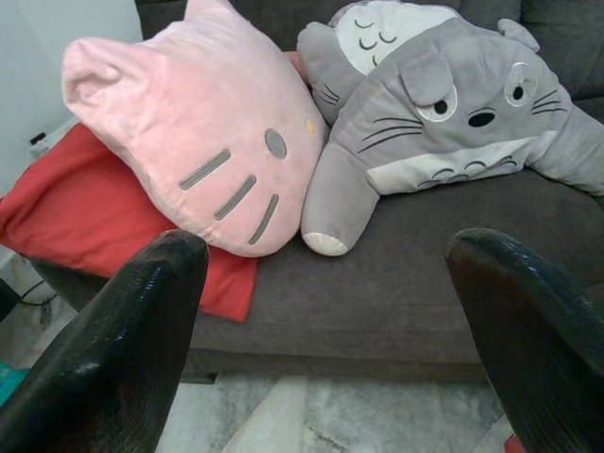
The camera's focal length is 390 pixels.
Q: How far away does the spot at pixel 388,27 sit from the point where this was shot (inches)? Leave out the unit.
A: 25.3
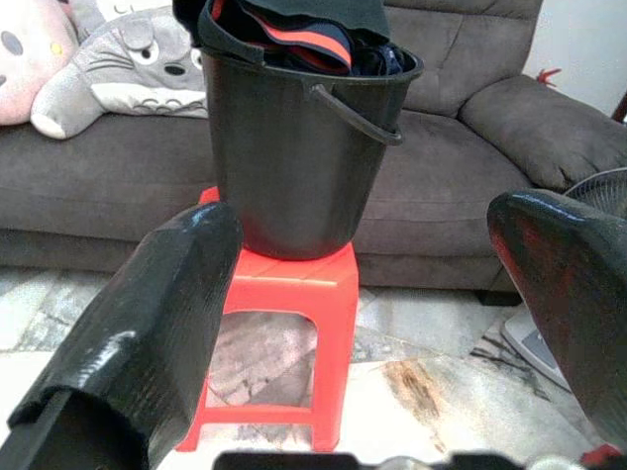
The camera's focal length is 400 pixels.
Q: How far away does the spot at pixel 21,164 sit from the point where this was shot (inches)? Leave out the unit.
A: 32.1
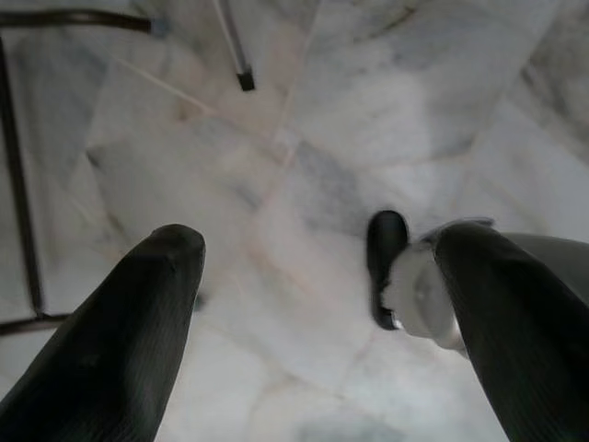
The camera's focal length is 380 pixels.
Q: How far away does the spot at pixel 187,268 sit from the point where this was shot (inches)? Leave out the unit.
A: 3.5
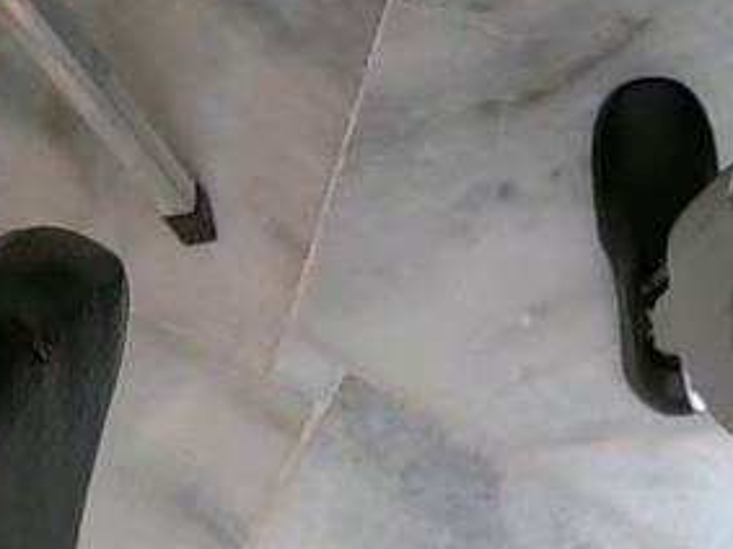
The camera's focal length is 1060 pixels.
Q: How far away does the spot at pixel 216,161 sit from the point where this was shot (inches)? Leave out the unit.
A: 25.5
